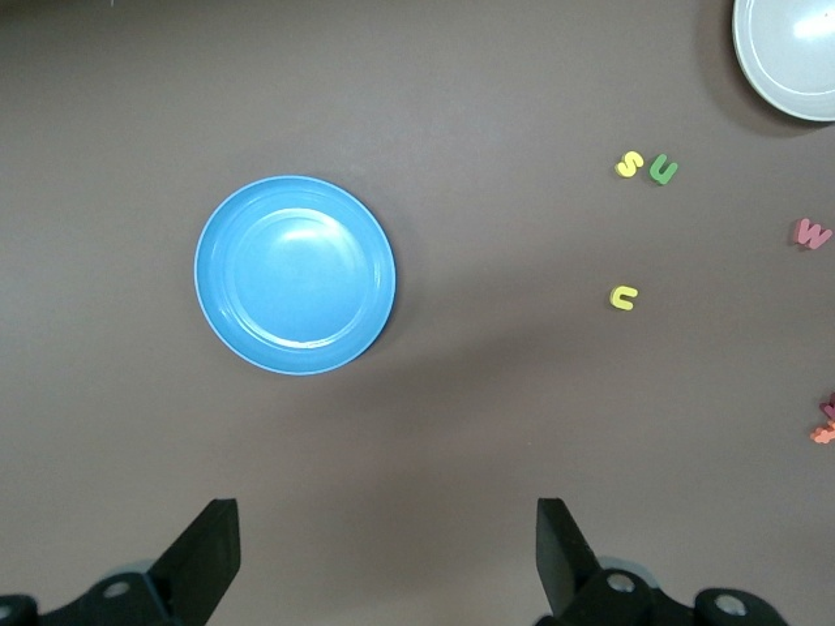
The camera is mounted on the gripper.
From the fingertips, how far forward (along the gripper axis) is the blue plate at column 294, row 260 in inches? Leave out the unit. 14.0
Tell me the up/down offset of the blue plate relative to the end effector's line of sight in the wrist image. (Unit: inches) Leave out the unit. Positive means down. -3.6
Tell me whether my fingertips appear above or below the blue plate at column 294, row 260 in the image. below
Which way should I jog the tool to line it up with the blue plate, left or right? left
